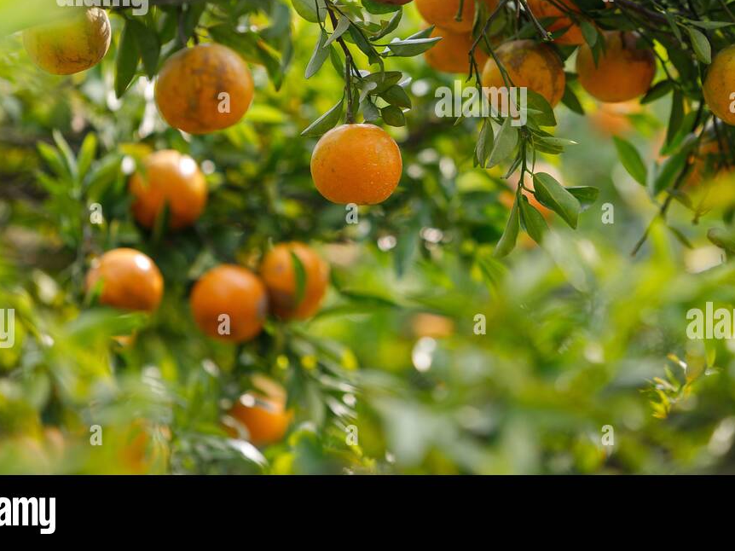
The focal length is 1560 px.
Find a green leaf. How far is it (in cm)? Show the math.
Pixel: (126, 60)
Opposite edges: (121, 97), (130, 22)
Apparent size = sqrt((130 - 121)^2 + (97 - 22)^2) = 76 px
Actual size: about 6.3 cm
Distance from the camera = focal length * actual size / apparent size = 1560 * 6.3 / 76 = 129.3 cm
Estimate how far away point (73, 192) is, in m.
1.71
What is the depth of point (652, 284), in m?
1.09
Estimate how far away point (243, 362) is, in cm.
188.4
